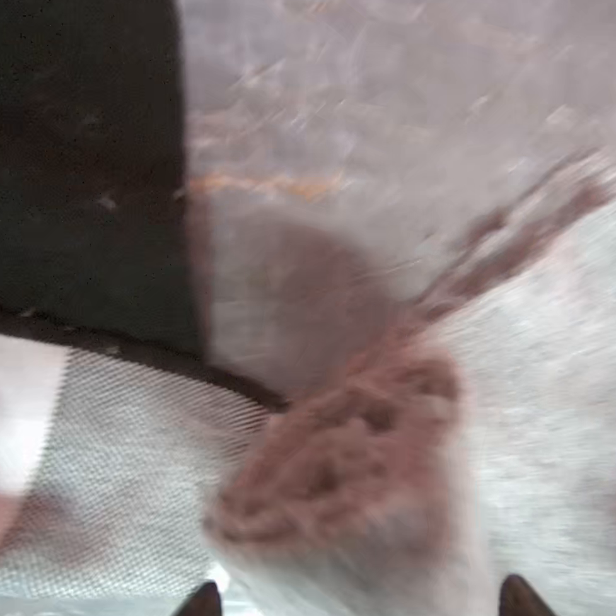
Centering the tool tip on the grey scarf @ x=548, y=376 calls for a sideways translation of 10.4 cm right.
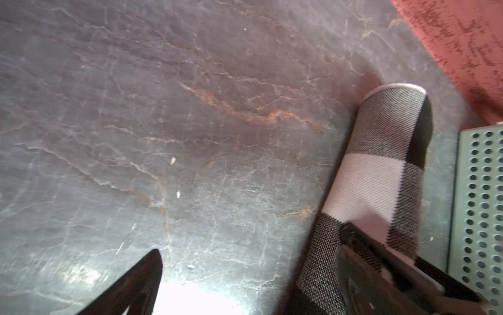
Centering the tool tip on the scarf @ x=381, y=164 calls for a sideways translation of 14.0 cm right.
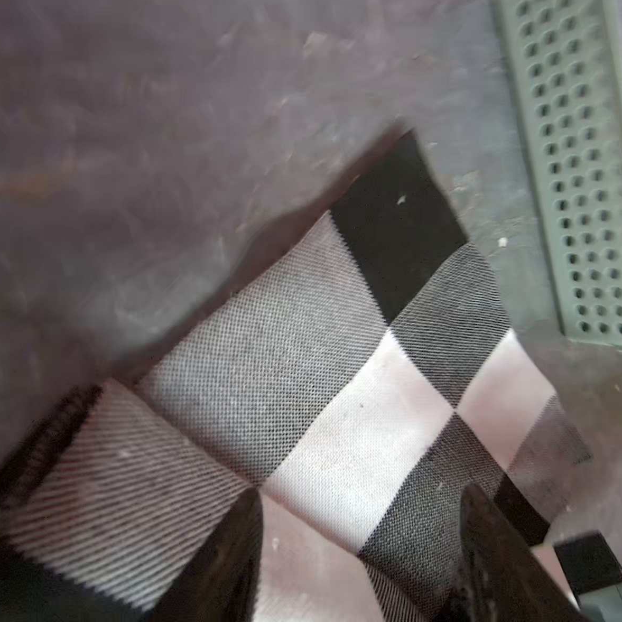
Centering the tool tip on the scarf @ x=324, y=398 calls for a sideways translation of 2.1 cm left.
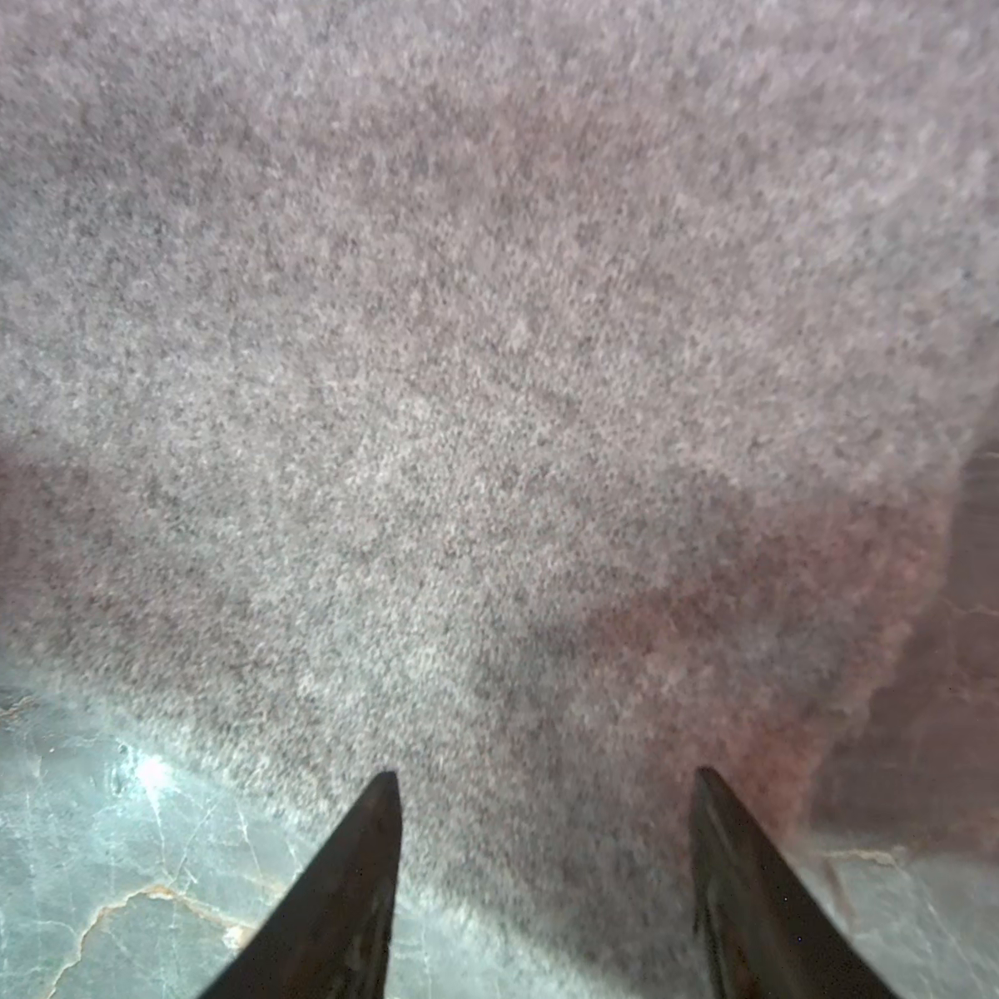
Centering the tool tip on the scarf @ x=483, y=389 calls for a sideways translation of 1.2 cm left.
